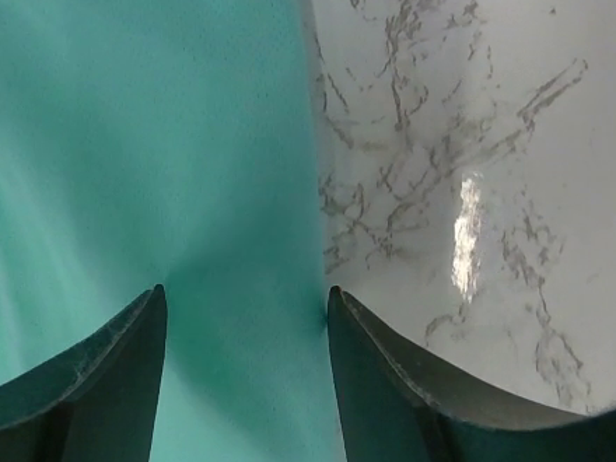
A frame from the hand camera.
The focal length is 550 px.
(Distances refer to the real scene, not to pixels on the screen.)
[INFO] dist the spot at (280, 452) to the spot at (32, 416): 4.5 inches.
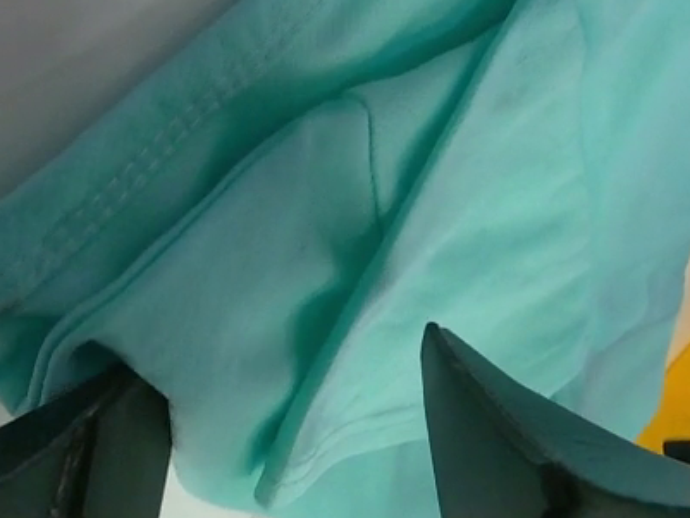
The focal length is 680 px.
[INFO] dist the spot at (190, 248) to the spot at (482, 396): 2.2 inches.
